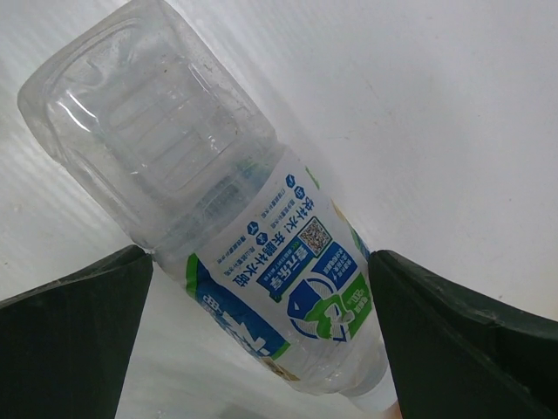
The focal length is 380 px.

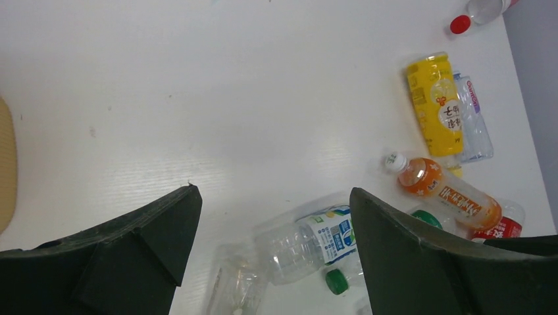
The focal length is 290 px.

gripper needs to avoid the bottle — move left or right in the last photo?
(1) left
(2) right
1
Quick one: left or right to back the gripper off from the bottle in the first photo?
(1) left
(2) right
2
